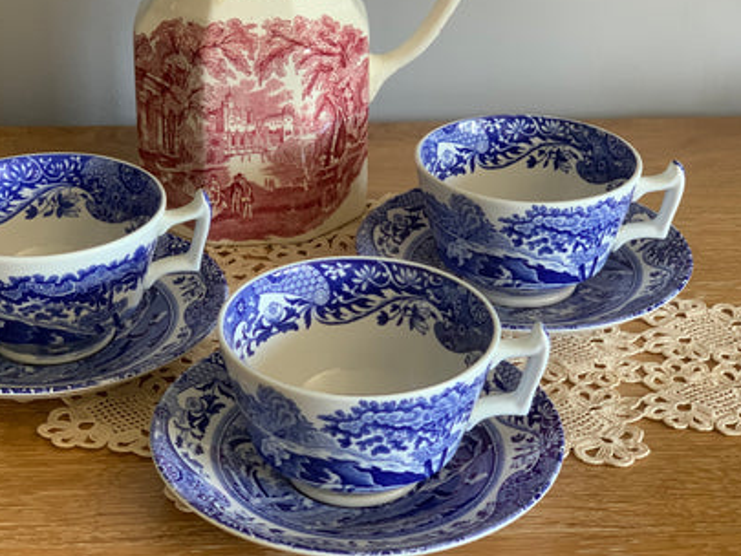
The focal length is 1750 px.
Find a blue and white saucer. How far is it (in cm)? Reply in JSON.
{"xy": [348, 533], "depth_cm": 59.0}
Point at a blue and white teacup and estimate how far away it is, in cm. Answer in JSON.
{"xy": [366, 372], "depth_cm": 66.3}
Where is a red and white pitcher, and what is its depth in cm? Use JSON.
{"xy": [266, 37], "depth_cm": 75.1}
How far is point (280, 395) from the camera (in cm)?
58.1
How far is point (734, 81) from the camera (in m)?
0.977
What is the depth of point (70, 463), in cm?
64.0
